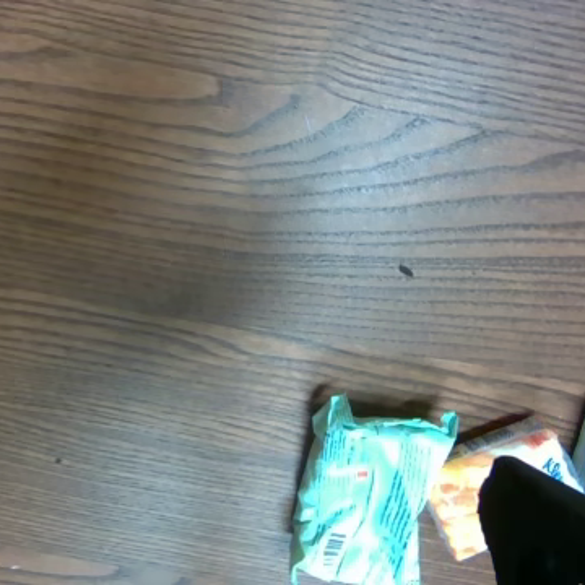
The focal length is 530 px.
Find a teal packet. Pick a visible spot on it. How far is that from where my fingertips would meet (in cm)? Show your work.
Where the fingertips would meet: at (219, 481), depth ≈ 9.5 cm
Teal packet: at (376, 460), depth ≈ 27.0 cm
Forward = object depth − fingertip depth = 27.0 − 9.5 = 17.5 cm
Right of the fingertips ≈ 7.8 cm
Down from the fingertips ≈ 5.1 cm
Distance = √(forward² + right² + down²) = √(17.5² + 7.8² + 5.1²) = 19.8 cm
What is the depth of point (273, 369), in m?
0.29
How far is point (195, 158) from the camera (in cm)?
26.1
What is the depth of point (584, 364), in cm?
28.5
